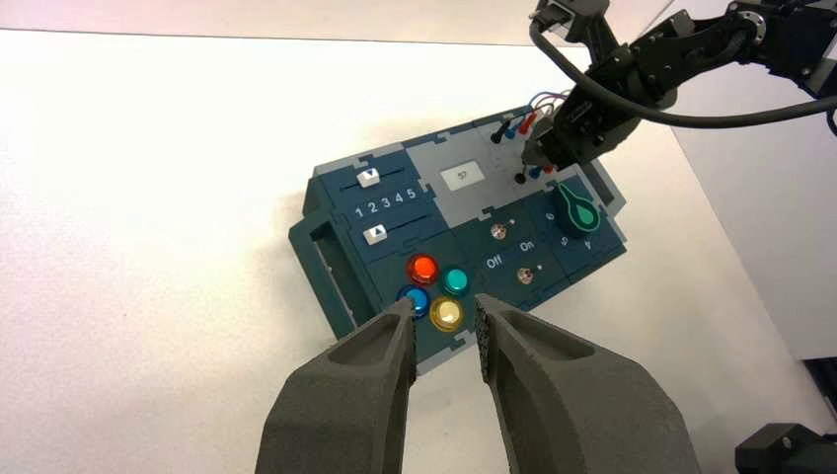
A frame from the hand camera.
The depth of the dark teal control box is 43.9 centimeters.
